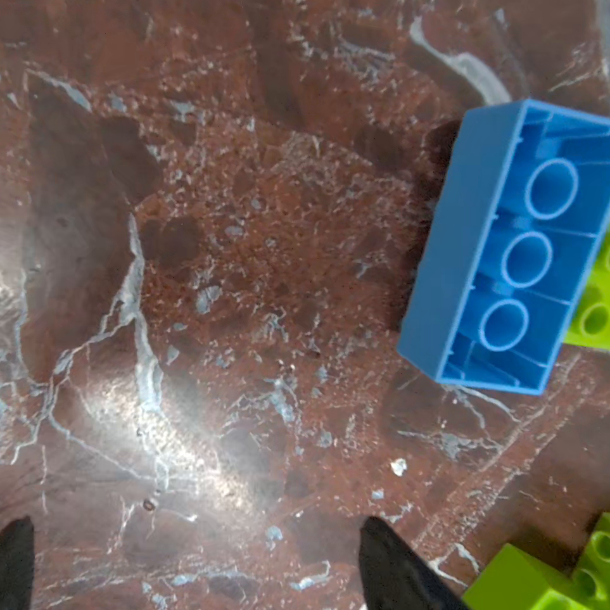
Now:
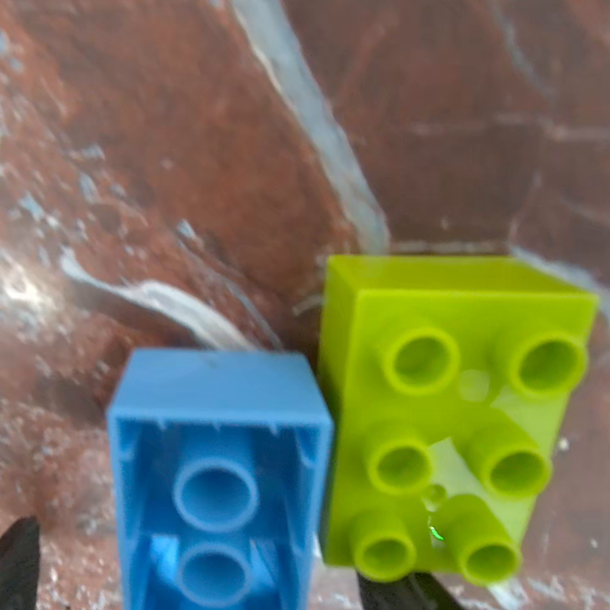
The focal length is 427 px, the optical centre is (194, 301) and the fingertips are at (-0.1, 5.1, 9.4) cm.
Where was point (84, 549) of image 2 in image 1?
[349, 294]
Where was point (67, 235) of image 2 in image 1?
[420, 5]
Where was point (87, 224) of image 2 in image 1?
out of view
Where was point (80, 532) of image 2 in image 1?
[351, 277]
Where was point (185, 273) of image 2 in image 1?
[490, 49]
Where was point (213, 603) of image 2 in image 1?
[518, 285]
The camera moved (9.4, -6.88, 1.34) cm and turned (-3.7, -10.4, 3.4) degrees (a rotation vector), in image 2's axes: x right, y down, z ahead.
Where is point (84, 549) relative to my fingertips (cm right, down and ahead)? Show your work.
In image 1: (349, 294)
Lens distortion: small
With the camera's turn undone = (349, 294) rotated by (3.7, 10.4, -3.4) degrees = (443, 252)
Disparity in x = 443 - 84 = 359 px
Pixels from centre = 443 - 194 = 249 px
Depth = (focal length * move right - pixels from centre * move ahead) / disparity = (427 * 9.4 - 249 * 1.34) / 359 = (4013.8 - 333.66) / 359 = 3680.14 / 359 = 10.3 cm
Right of the camera: about -2.7 cm
Down from the camera: about 5.6 cm
Offset = (right, down, depth) - fingertips = (-2.7, 5.6, 10.3) - (-0.1, 5.1, 9.4) = (-2.6, 0.5, 0.9) cm
Would closing now pinch that exact spot? maybe
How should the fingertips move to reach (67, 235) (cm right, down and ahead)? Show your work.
In image 1: (420, 5)
Lens distortion: small
With the camera's turn undone = (420, 5) rotated by (3.7, 10.4, -3.4) degrees = (524, -98)
Disparity in x = 524 - 67 = 457 px
Pixels from centre = 524 - 194 = 330 px
Depth = (focal length * move right - pixels from centre * move ahead) / disparity = (427 * 9.4 - 330 * 1.34) / 457 = (4013.8 - 442.2) / 457 = 3571.6 / 457 = 7.8 cm
Right of the camera = (x - centre x) * depth / focal length = (67 - 194) * 7.8 / 427 = -2.3 cm
Down from the camera = (y - centre y) * depth / focal length = (235 - 301) * 7.8 / 427 = -1.2 cm
Offset = (right, down, depth) - fingertips = (-2.3, -1.2, 7.8) - (-0.1, 5.1, 9.4) = (-2.2, -6.3, -1.6) cm
Would closing now pinch that exact spot? no
